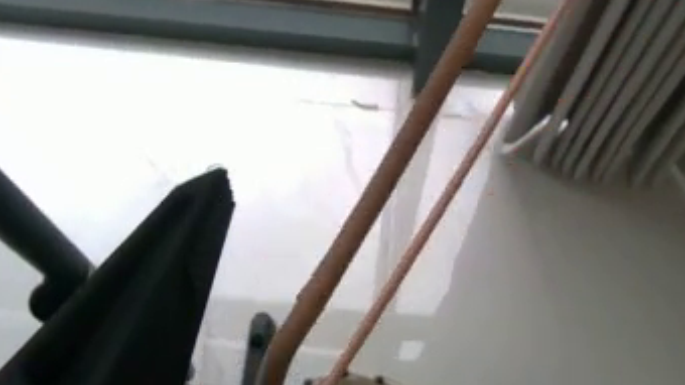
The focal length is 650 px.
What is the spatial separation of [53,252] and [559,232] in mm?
984

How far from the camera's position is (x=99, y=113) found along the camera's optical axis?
1221mm

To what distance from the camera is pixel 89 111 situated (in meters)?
1.223

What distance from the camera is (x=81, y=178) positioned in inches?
46.48

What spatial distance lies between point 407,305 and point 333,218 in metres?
0.203

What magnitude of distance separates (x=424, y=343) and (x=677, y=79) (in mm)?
599

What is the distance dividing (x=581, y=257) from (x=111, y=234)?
82.5 cm

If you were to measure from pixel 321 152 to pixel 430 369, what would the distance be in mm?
435

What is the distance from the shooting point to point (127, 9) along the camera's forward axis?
1255mm

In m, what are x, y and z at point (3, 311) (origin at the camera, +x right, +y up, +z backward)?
(-0.537, -0.190, -1.103)

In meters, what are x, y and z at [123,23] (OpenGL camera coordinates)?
(-0.397, 0.311, -1.259)

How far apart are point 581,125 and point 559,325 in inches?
14.03

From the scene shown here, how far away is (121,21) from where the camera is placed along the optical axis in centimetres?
125.5

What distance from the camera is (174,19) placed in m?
1.248

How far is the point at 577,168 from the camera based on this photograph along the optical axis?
1197 mm

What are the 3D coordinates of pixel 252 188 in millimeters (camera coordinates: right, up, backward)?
(-155, 7, -1178)

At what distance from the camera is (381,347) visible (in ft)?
3.558

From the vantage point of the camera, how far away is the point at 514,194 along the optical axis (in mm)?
1199
